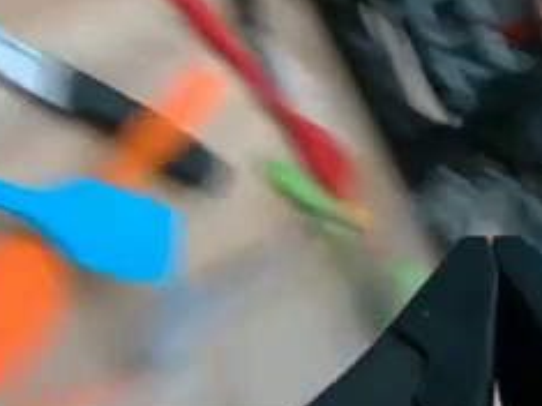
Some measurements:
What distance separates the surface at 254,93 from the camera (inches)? I'd estimate 19.3 in.
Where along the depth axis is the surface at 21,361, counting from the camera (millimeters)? Somewhere near 294 mm.
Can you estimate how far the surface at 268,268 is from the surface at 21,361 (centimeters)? ~17.2 cm
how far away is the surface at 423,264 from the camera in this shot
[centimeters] 62.8 cm or so.
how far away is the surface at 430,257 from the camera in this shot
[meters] It's about 0.647 m away.
